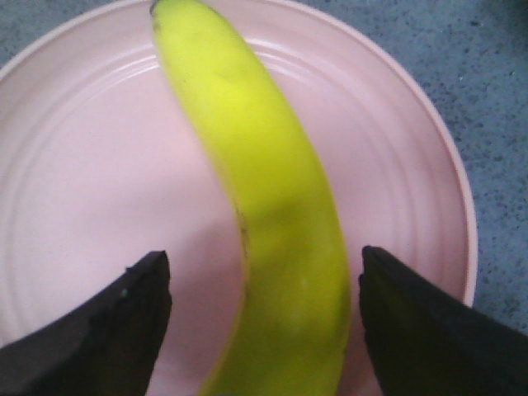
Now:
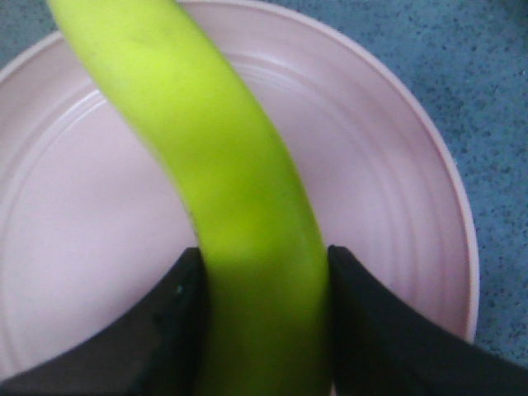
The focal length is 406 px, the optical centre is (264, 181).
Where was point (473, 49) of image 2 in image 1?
[465, 51]
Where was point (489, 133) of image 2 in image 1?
[482, 124]
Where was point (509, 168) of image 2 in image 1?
[501, 157]
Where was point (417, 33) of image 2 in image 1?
[414, 35]
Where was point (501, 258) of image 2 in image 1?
[494, 238]
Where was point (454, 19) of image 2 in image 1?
[448, 25]
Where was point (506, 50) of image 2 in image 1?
[496, 53]
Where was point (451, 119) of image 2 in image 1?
[446, 111]
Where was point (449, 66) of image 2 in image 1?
[443, 65]
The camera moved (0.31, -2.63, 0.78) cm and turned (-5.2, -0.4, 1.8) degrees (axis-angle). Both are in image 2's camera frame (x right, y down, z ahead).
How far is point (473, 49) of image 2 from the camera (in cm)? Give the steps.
Match in image 1: (465, 51)
Lens distortion: small
Corrected for the turn = (465, 51) rotated by (5.2, 0.4, -1.8) degrees = (471, 2)
Shift in y = 2 - 49 = -47 px
Pixels from centre = 2 - 181 = -179 px
Depth = (focal length * move down - pixels from centre * move ahead) / shift = (406 * (-2.63) - (-179) * 0.78) / (-47) = (-1067.78 - (-139.62)) / (-47) = -928.16 / (-47) = 19.7 cm
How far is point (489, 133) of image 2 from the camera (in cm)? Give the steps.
Match in image 1: (482, 124)
Lens distortion: small
Corrected for the turn = (482, 124) rotated by (5.2, 0.4, -1.8) degrees = (487, 78)
Shift in y = 78 - 133 = -55 px
Pixels from centre = 78 - 181 = -103 px
Depth = (focal length * move down - pixels from centre * move ahead) / shift = (406 * (-2.63) - (-103) * 0.78) / (-55) = (-1067.78 - (-80.34)) / (-55) = -987.44 / (-55) = 18.0 cm
